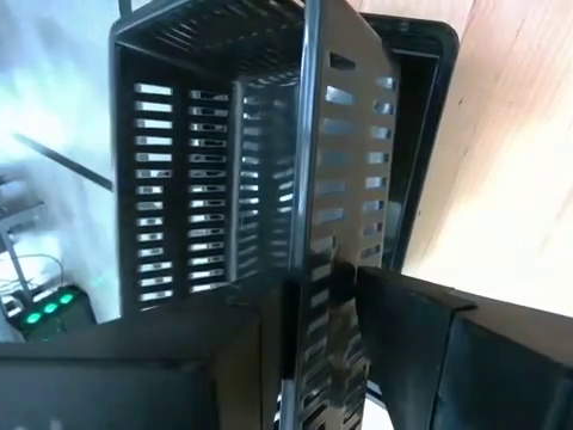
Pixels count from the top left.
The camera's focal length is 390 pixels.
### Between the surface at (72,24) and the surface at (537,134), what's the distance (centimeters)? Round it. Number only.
185

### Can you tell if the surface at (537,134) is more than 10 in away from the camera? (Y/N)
N

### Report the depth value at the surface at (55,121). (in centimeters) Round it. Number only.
196

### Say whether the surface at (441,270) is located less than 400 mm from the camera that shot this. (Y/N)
Y

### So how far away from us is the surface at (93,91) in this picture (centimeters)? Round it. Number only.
166

